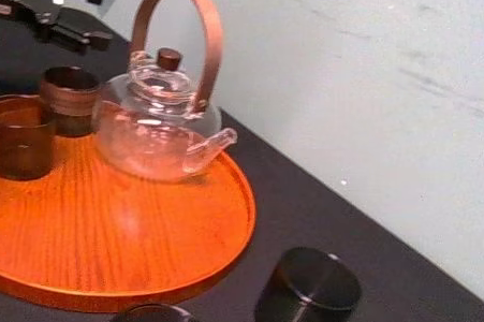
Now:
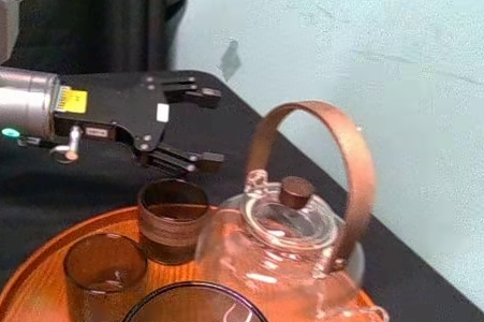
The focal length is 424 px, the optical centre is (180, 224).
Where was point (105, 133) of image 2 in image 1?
[8, 10]
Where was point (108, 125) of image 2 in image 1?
[12, 1]
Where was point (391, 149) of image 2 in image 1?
[238, 58]
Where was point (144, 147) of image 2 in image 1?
[45, 21]
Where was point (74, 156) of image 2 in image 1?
out of view
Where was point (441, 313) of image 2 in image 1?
[276, 168]
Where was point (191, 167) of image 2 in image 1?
[85, 41]
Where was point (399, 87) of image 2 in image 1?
[242, 6]
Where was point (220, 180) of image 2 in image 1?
hidden
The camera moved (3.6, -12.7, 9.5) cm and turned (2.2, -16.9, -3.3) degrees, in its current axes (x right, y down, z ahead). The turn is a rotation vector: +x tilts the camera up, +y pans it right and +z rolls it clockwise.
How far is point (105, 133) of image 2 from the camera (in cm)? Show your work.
Match in image 1: (8, 10)
Lens distortion: small
With the camera's turn undone = (8, 10) rotated by (-2.2, 16.9, 3.3) degrees = (154, 38)
Parallax in y = 38 - 133 = -95 px
Pixels from centre = 38 - 224 = -186 px
Depth = (focal length * move down - pixels from centre * move ahead) / parallax = (424 * (-12.7) - (-186) * 9.5) / (-95) = (-5384.8 - (-1767)) / (-95) = -3617.8 / (-95) = 38.1 cm
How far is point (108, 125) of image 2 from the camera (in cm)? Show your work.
Match in image 1: (12, 1)
Lens distortion: small
With the camera's turn undone = (12, 1) rotated by (-2.2, 16.9, 3.3) degrees = (158, 29)
Parallax in y = 29 - 125 = -96 px
Pixels from centre = 29 - 224 = -195 px
Depth = (focal length * move down - pixels from centre * move ahead) / parallax = (424 * (-12.7) - (-195) * 9.5) / (-96) = (-5384.8 - (-1852.5)) / (-96) = -3532.3 / (-96) = 36.8 cm
